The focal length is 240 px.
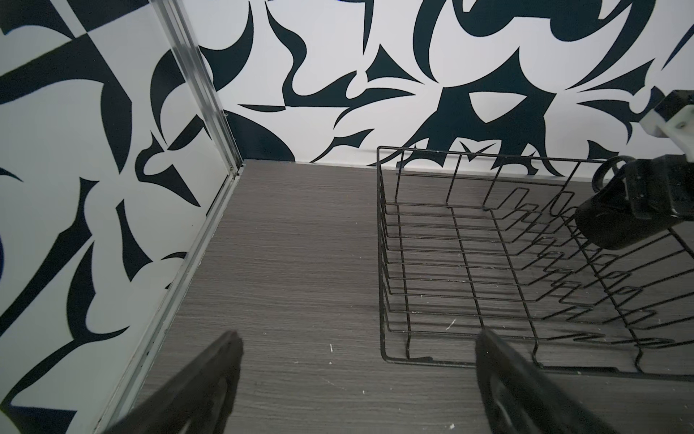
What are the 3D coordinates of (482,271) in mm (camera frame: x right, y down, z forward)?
(228, 104, 430)

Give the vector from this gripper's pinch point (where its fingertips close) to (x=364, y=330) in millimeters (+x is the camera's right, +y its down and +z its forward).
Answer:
(15, 118, 261)

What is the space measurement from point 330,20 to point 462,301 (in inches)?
19.02

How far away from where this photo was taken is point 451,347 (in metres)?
0.351

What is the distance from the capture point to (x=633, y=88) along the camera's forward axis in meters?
0.480

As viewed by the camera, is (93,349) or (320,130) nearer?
(93,349)

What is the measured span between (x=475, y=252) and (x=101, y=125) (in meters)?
0.582

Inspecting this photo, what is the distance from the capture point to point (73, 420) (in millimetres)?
274

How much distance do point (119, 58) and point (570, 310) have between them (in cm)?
74.8

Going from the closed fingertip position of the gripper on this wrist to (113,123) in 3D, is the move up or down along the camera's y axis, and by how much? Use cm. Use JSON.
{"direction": "up", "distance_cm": 15.3}

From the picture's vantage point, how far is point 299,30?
1.339 feet

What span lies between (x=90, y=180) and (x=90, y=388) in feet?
0.772

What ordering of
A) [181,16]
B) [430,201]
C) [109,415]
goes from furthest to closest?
[430,201]
[181,16]
[109,415]

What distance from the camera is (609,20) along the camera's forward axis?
0.405m

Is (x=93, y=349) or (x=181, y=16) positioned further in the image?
(x=181, y=16)

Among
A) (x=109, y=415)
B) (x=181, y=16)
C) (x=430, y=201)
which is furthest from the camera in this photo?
(x=430, y=201)

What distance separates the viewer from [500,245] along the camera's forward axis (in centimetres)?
46.8

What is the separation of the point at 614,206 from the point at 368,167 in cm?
41.9

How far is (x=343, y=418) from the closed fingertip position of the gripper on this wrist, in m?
0.275

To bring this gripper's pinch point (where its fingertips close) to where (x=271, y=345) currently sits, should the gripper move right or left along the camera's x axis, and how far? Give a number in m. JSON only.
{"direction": "left", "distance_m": 0.114}

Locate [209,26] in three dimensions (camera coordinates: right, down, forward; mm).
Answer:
(-240, -284, 401)

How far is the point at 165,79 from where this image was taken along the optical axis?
0.387 m

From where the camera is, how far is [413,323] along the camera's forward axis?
36.8 centimetres

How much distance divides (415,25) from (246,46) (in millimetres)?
291

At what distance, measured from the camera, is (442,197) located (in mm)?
545

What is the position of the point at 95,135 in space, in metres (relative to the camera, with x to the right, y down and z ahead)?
(-0.310, -0.082, 0.288)

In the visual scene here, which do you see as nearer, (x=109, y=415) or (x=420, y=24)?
(x=109, y=415)
